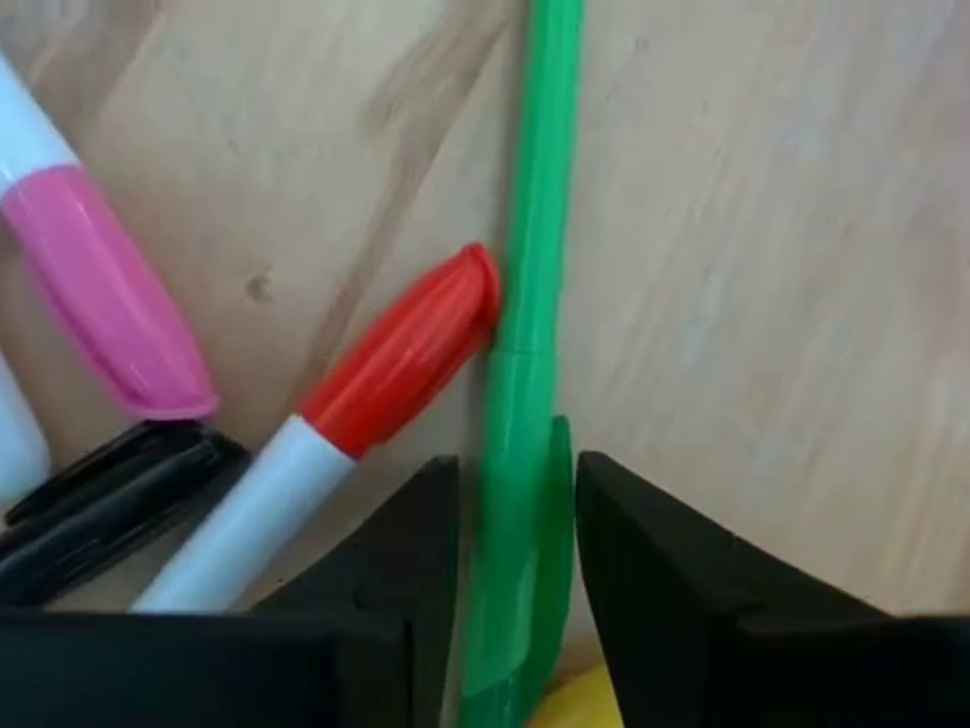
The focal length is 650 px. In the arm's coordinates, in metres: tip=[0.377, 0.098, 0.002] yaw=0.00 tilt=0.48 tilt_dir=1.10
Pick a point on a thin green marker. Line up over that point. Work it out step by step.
Thin green marker: at (524, 304)
Going straight down, the gripper lands at: (510, 476)
Error right in the image ≈ 0.000 m
Error up in the image ≈ 0.028 m
Image right, in the arm's axes = (cos(yaw), sin(yaw)) = (cos(0.00), sin(0.00)) = (1.000, 0.000)
Image up, in the arm's axes = (-sin(yaw), cos(yaw)) = (0.000, 1.000)
Move = error right · image right + error up · image up = 0.000 · (1.000, 0.000) + 0.028 · (0.000, 1.000) = (0.000, 0.028) m
New position = tip + move = (0.377, 0.098) + (0.000, 0.028) = (0.377, 0.126) m
Length of the move = √(0.000² + 0.028²) = 0.028 m
Lined up before moving (within 0.02 m)? 0.028 ≥ 0.02, so no
